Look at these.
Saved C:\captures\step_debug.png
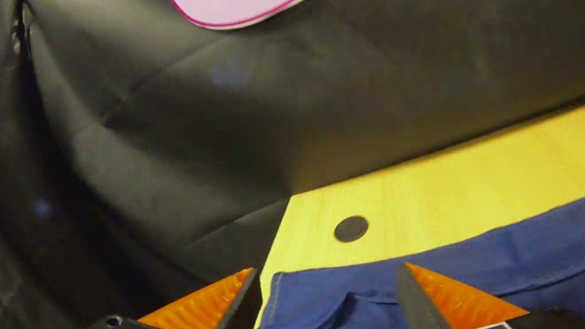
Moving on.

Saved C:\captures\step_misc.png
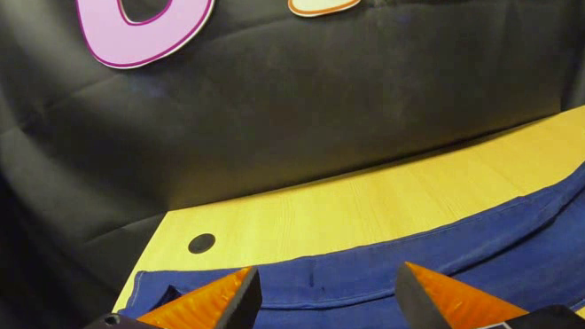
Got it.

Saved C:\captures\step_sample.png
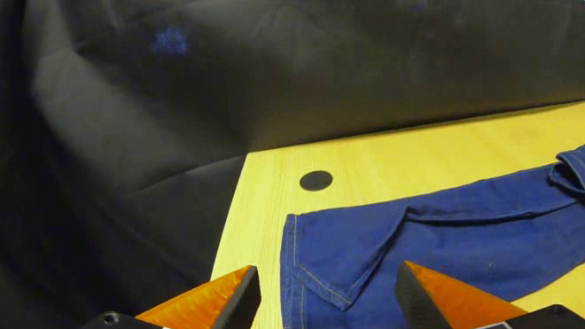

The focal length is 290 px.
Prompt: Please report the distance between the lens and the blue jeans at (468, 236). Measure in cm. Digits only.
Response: 27.1

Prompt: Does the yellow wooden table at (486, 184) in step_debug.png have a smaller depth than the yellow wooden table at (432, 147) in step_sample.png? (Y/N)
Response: Y

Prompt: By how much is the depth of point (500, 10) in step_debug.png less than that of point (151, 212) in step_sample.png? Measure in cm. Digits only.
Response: 27.6

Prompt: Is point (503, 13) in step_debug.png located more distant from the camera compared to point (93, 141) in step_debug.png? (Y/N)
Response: N

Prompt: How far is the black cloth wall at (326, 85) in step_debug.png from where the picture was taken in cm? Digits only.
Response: 41.5

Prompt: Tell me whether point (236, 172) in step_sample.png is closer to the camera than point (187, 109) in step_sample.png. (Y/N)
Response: N

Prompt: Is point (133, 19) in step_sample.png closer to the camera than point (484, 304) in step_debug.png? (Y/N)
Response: N

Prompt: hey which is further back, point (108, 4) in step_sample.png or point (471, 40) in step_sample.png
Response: point (471, 40) in step_sample.png

